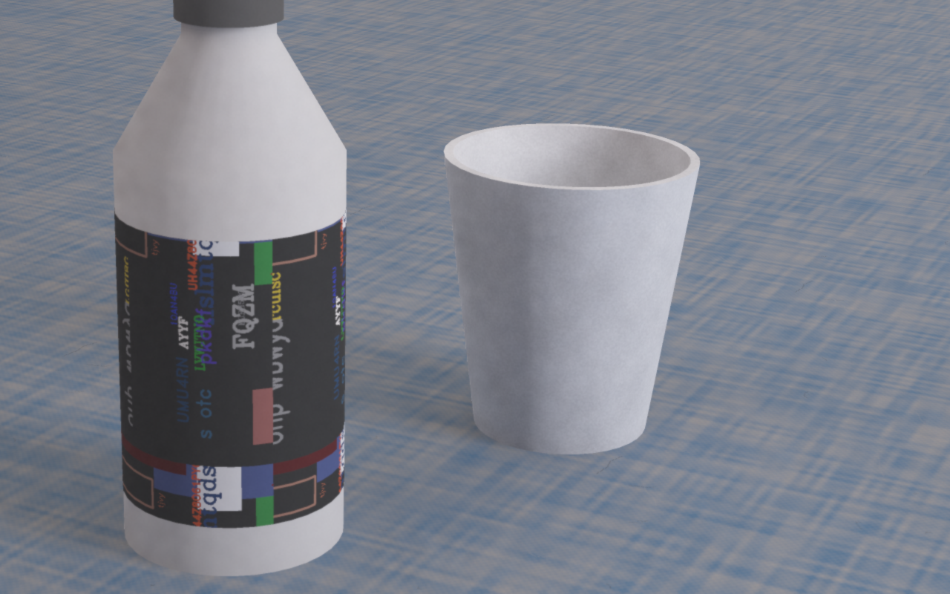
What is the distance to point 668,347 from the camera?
0.750 meters

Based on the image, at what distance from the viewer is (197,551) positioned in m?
0.561

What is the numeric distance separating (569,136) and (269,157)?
0.590 ft

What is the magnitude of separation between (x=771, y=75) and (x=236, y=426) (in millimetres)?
722

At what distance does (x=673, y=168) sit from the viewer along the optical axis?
664 mm

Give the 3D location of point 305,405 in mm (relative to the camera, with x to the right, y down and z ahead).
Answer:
(-47, 30, 555)

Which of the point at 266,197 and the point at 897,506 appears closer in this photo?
the point at 266,197

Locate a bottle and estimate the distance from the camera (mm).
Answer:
[231,303], 536 mm

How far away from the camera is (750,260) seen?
2.805ft

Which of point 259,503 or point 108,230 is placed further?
point 108,230

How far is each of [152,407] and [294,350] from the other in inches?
1.70

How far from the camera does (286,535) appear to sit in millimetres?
564

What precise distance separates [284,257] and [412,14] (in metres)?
0.837

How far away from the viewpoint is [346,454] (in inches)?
25.42

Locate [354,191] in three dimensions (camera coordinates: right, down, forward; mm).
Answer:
(-57, -49, 937)

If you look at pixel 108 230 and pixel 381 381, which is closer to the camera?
pixel 381 381

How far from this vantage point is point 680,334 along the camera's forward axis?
76.4 centimetres

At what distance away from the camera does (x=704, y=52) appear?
1263mm
